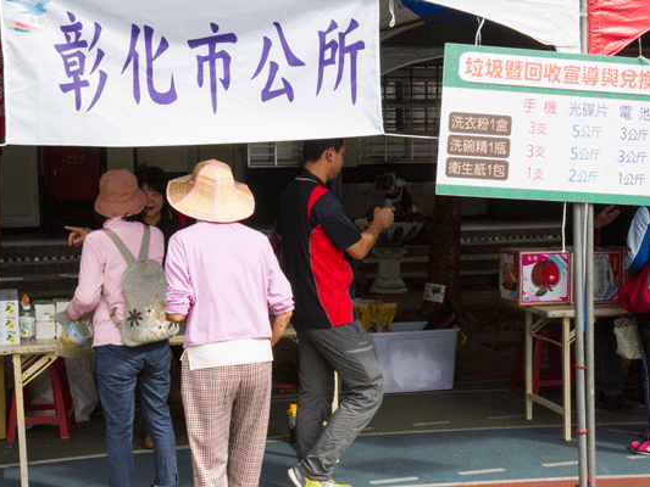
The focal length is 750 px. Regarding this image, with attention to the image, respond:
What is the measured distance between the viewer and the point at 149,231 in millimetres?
3610

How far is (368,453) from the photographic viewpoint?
450 cm

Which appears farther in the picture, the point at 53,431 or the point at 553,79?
the point at 53,431

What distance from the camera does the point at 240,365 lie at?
2942 mm

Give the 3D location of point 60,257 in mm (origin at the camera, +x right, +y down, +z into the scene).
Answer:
(-3824, 203, 10766)

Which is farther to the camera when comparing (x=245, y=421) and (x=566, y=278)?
(x=566, y=278)

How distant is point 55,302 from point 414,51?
137 inches

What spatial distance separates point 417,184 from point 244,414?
474 inches

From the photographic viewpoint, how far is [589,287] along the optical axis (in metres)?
3.21

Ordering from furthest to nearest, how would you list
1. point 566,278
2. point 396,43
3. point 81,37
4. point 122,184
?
point 396,43 → point 566,278 → point 122,184 → point 81,37

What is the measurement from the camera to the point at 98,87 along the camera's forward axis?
2.83m

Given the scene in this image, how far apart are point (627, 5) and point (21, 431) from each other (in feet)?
11.8

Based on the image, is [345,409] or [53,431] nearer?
[345,409]

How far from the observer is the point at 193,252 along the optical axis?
2952 millimetres

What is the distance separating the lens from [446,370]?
18.7 ft

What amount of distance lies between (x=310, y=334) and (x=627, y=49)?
14.2ft

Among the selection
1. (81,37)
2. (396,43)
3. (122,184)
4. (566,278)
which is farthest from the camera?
(396,43)

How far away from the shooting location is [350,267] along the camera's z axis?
378 centimetres

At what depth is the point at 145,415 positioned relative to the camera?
11.9 ft

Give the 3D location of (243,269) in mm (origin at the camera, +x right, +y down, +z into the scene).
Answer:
(-326, 105, 2985)

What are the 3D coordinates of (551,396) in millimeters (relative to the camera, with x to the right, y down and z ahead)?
(1679, 1133, 5583)

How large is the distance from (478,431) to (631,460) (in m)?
0.93

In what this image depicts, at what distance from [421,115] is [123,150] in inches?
237
